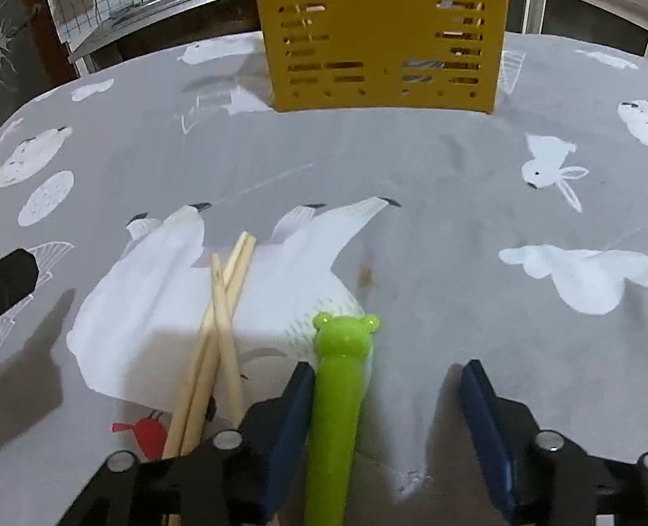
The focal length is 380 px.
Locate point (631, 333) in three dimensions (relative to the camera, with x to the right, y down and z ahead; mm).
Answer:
(123, 29, 114)

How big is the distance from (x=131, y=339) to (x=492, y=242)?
0.164 meters

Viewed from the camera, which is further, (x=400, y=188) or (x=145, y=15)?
(x=145, y=15)

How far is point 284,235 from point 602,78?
316 millimetres

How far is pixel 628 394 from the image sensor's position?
0.099m

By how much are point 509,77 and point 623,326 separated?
0.220 meters

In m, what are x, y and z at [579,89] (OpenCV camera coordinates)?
(0.201, -0.145, 0.232)

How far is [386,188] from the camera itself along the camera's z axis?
18.2 cm

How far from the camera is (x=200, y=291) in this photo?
160mm

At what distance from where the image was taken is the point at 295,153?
0.213 metres

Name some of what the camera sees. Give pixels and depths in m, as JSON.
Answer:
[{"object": "bear-shaped handle", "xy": [334, 420], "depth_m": 0.105}, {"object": "grey patterned tablecloth", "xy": [509, 248], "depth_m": 0.150}, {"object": "yellow slotted utensil holder", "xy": [386, 21], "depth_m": 0.191}]

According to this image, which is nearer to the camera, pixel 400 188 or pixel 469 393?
pixel 469 393

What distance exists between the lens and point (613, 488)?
0.168 ft

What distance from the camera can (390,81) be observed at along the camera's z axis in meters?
0.222

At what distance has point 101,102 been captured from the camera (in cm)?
33.6

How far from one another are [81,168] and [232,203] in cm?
16.8

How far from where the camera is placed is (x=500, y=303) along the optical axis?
0.134 m

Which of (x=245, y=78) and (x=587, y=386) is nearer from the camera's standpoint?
(x=587, y=386)
